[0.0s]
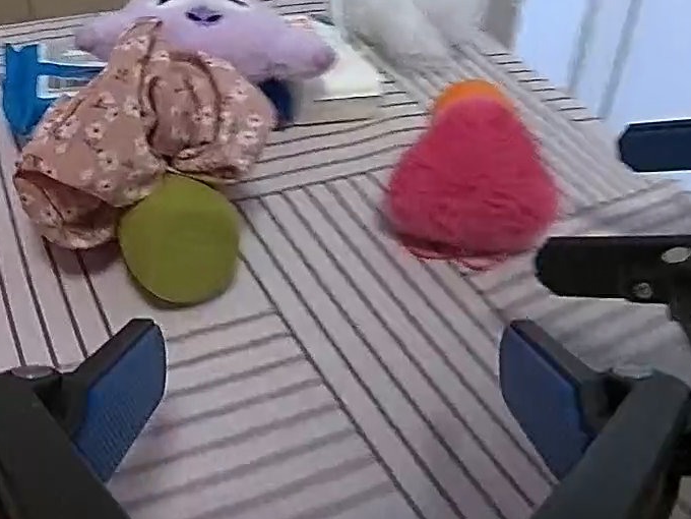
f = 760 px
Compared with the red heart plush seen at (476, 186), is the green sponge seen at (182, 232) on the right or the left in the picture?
left
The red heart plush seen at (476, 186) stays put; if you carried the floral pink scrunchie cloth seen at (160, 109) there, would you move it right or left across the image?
right
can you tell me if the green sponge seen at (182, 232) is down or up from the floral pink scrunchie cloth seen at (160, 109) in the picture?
down
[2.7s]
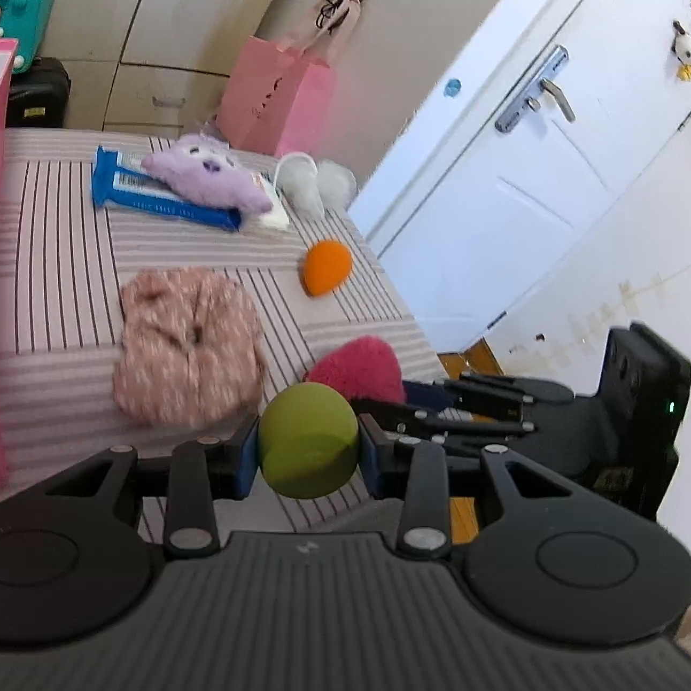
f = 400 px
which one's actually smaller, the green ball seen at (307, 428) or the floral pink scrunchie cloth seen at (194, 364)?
the green ball
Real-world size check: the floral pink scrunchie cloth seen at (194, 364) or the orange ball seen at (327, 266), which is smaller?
the orange ball
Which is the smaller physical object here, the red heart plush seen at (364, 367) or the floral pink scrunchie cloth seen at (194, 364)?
the red heart plush
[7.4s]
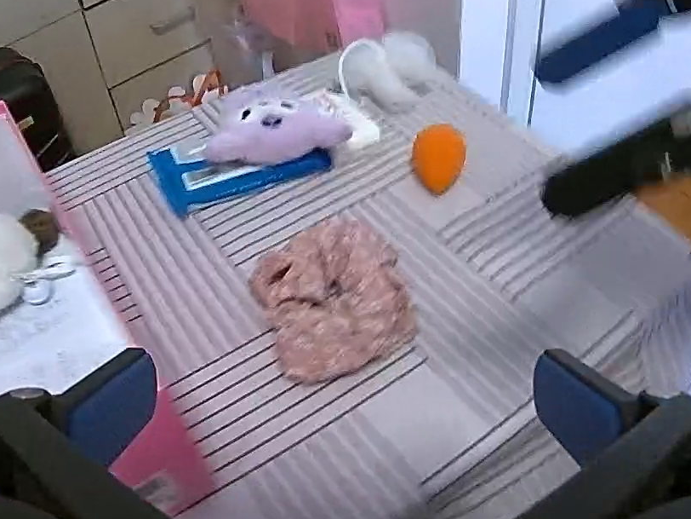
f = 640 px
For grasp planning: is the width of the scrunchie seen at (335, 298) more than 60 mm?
yes
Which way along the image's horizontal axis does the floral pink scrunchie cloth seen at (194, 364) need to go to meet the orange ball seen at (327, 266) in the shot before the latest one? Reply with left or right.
right
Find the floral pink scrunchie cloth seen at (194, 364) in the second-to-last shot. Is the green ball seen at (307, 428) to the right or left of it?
right
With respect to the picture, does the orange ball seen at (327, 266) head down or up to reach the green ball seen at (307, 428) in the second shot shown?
down
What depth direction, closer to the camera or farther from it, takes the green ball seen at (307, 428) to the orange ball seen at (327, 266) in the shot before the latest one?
farther
